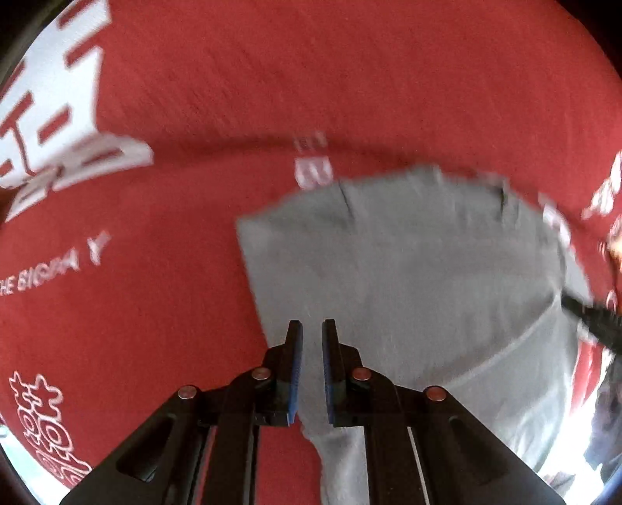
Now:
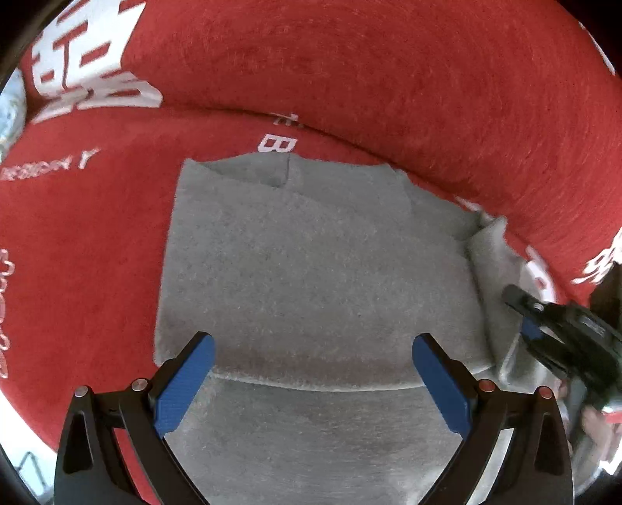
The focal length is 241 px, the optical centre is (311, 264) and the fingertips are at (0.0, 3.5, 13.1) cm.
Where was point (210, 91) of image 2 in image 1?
[218, 132]
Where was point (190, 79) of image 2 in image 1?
[191, 124]
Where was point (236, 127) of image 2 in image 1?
[261, 163]
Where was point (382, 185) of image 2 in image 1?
[428, 193]
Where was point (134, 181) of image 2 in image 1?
[171, 254]
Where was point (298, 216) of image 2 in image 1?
[381, 253]
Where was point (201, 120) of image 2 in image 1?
[214, 164]
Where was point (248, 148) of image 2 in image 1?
[287, 185]
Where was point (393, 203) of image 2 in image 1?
[443, 208]
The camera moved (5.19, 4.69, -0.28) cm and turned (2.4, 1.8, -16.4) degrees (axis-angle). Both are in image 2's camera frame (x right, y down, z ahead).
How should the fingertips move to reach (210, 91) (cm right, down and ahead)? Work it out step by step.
Match in image 1: (218, 132)
Lens distortion: too large to triangulate
Depth ≈ 19.2 cm
Right of the camera ≈ -10.8 cm
Down from the camera ≈ -18.6 cm
From the fingertips = (right, down, depth) - fingertips = (-10.8, -18.6, 19.2) - (0.0, 3.5, 13.1) = (-10.8, -22.1, 6.1) cm
Between the fingers? no
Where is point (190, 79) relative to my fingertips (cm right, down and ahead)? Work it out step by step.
Match in image 1: (191, 124)
Lens distortion: too large to triangulate
Depth ≈ 17.2 cm
Right of the camera ≈ -12.7 cm
Down from the camera ≈ -19.5 cm
From the fingertips = (right, down, depth) - fingertips = (-12.7, -19.5, 17.2) - (0.0, 3.5, 13.1) = (-12.7, -23.0, 4.1) cm
Between the fingers? no
